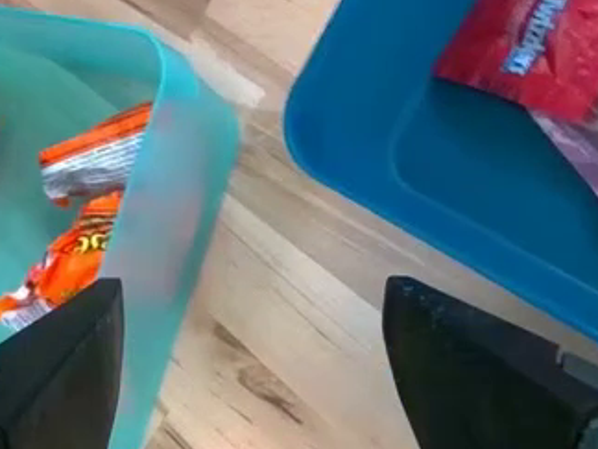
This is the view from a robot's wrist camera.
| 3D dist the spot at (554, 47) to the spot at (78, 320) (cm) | 16.4 |
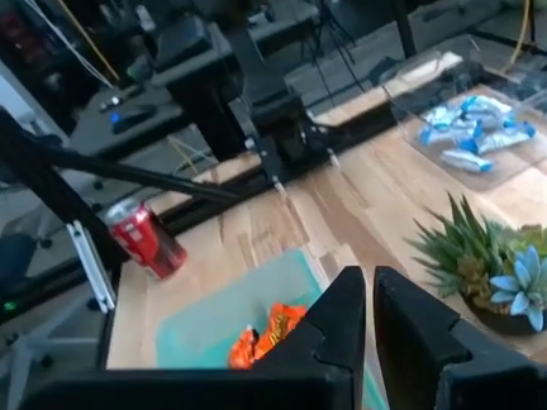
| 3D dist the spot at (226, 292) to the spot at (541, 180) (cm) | 41.6 |
